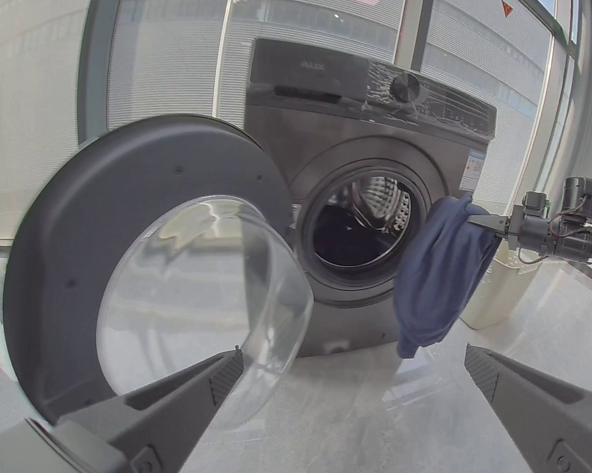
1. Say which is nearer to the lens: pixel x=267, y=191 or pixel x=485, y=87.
pixel x=267, y=191
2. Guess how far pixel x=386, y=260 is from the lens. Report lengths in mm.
around 649 millimetres
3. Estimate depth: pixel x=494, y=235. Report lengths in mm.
around 311 millimetres
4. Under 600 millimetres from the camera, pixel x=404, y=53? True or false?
false
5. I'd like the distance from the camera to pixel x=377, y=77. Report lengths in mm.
around 371 millimetres
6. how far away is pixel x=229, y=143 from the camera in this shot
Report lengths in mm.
around 253 millimetres
